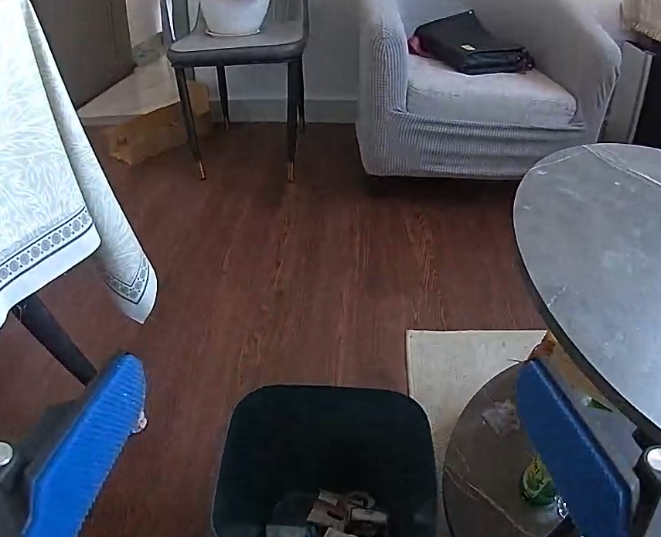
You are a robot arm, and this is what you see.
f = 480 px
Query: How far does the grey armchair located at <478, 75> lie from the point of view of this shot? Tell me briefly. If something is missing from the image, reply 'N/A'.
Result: Estimated at 1207 mm.
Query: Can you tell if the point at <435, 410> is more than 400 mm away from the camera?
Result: Yes
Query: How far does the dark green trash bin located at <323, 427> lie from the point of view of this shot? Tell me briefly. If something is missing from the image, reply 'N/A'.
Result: About 587 mm.
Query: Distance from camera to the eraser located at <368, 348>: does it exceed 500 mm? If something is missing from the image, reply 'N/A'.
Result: N/A
